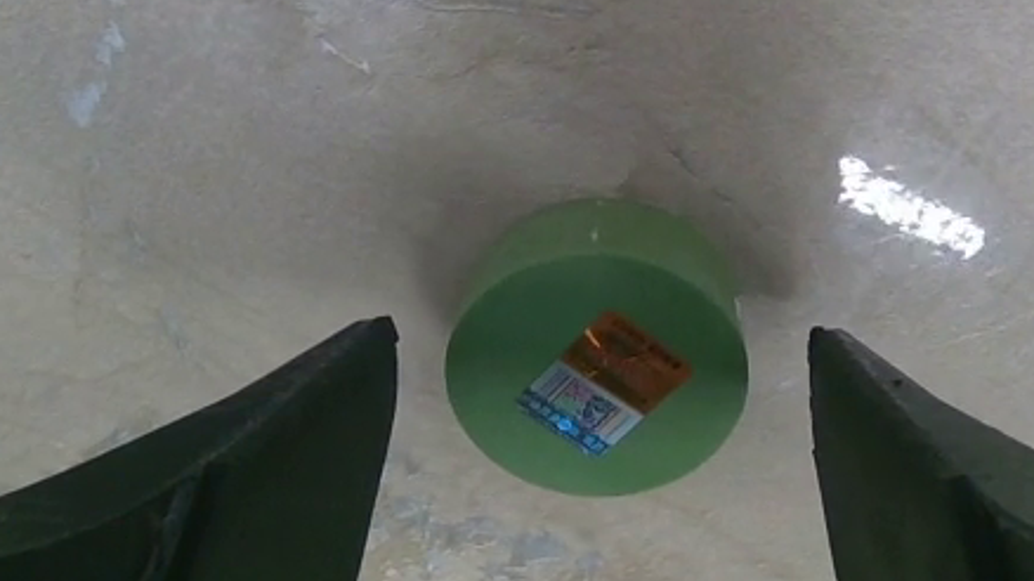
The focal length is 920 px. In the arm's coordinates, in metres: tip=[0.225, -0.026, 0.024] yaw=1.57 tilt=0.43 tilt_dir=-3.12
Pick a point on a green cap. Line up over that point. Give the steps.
Green cap: pixel (596, 379)
Going straight down, the gripper lands at: (599, 348)
Offset right in the image: about -0.001 m
Offset up in the image: about -0.002 m
Image right, in the arm's axes = (cos(yaw), sin(yaw)) = (cos(1.57), sin(1.57)) = (0.001, 1.000)
Image up, in the arm's axes = (-sin(yaw), cos(yaw)) = (-1.000, 0.001)
Move = offset right * image right + offset up * image up = -0.001 * (0.001, 1.000) + (-0.002) * (-1.000, 0.001) = (0.002, -0.001) m
Target = tip + move = (0.225, -0.026) + (0.002, -0.001) = (0.227, -0.027) m
Length of the move = sqrt(0.002^2 + (-0.001)^2) = 0.002 m
Lined up before the move (within 0.02 m)? 0.002 < 0.02, so yes
